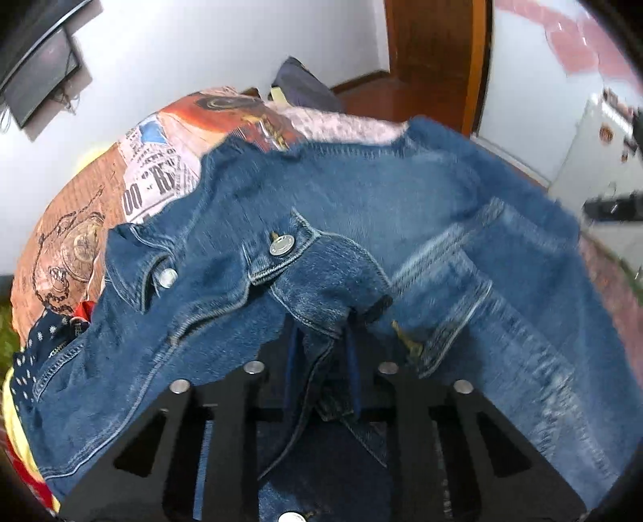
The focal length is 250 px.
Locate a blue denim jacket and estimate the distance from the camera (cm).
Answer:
[361, 209], 17.7 cm

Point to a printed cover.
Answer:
[80, 225]

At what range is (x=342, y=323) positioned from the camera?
0.371 ft

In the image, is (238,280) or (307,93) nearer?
(238,280)

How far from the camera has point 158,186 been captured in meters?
0.277

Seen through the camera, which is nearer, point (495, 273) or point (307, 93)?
point (495, 273)

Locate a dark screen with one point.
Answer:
(36, 80)

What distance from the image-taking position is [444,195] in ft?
0.554

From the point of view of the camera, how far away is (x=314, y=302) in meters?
0.118

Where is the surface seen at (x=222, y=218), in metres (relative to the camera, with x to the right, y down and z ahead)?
(-0.070, -0.029, 0.163)

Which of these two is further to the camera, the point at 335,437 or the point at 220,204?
the point at 220,204

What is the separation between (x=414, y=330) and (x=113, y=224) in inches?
15.37

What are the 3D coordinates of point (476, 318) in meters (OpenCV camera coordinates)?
(0.090, 0.035, 0.122)

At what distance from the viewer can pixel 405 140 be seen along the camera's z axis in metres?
0.222

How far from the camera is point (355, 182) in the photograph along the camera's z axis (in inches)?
7.54

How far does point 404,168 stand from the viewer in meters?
0.192

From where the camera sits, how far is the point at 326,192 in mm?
184

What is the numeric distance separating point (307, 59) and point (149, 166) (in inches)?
56.48

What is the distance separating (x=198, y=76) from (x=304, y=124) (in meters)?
1.030

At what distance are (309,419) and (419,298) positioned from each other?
0.297 feet
